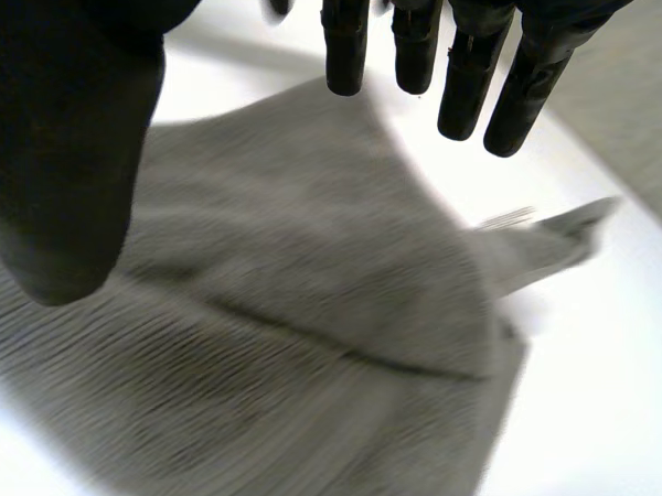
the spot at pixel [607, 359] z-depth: 41.1 cm
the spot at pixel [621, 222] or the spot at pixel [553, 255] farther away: the spot at pixel [621, 222]
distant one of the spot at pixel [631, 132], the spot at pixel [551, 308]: the spot at pixel [631, 132]
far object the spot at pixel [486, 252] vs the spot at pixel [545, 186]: the spot at pixel [545, 186]
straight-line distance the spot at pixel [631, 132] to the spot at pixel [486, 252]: 39.8 cm
